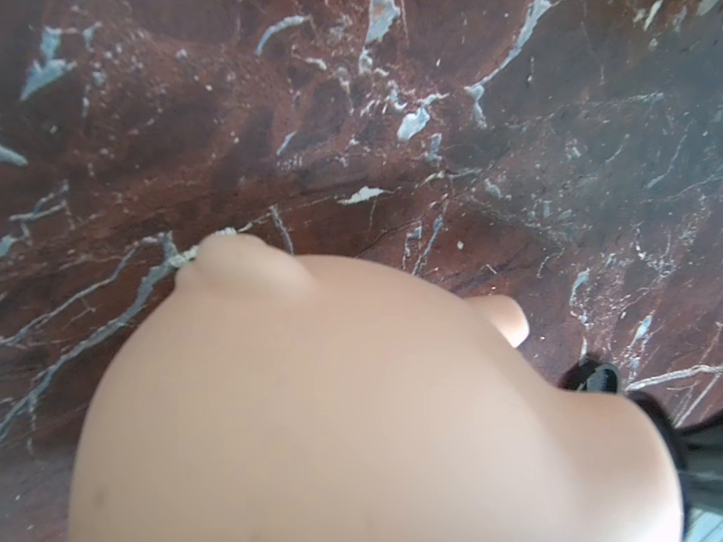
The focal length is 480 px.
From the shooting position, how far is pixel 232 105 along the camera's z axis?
0.132m

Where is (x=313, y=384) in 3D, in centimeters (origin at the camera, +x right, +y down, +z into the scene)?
(-0.7, 1.6, 7.2)

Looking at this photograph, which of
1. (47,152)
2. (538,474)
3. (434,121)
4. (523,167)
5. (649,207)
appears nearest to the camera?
(538,474)

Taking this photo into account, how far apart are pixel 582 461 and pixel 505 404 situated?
1.4 cm

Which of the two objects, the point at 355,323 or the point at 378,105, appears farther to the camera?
the point at 378,105

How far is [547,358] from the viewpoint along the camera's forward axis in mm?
231

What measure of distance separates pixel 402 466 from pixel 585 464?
0.098 ft

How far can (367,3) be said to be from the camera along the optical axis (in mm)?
145

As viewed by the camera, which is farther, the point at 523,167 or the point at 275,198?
the point at 523,167

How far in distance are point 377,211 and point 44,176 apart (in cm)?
9.9

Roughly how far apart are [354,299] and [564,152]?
0.152 meters

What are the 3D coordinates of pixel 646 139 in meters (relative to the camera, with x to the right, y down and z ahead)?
(0.122, -0.053, 0.226)

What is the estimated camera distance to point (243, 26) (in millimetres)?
129

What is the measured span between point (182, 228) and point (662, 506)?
0.120 metres

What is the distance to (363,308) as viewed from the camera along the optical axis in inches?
3.21

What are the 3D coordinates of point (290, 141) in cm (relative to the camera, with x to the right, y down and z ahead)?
(-2.2, -3.6, 14.3)

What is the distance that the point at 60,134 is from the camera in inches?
4.40

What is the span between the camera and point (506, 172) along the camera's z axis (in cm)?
18.9

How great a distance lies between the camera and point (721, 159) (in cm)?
26.0

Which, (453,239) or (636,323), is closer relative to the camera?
(453,239)

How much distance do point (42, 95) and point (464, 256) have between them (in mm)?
144

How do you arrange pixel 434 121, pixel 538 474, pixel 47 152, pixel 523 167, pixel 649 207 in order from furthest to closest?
pixel 649 207
pixel 523 167
pixel 434 121
pixel 47 152
pixel 538 474

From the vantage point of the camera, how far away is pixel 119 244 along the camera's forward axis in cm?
12.4
